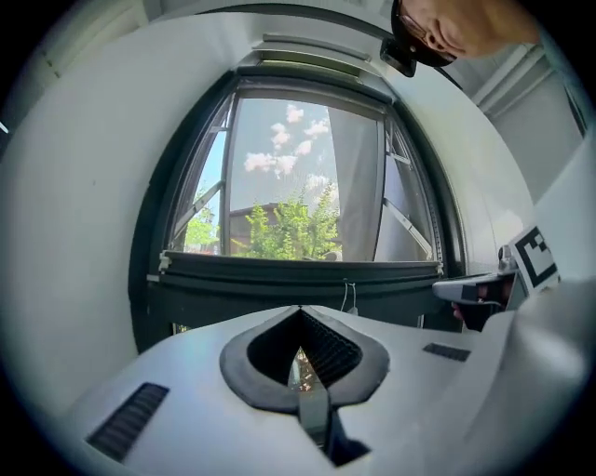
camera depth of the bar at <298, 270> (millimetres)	238
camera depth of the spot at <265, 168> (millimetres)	516
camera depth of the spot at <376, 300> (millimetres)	248
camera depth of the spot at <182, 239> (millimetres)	301
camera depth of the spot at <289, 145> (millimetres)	513
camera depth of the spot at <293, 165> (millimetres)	530
